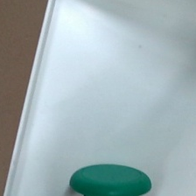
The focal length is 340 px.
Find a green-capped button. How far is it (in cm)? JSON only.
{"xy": [109, 182], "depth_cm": 15.7}
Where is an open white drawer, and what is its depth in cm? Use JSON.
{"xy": [29, 119], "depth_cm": 18.0}
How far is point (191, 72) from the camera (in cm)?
18.9
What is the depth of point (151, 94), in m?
0.19
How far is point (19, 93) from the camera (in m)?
0.26
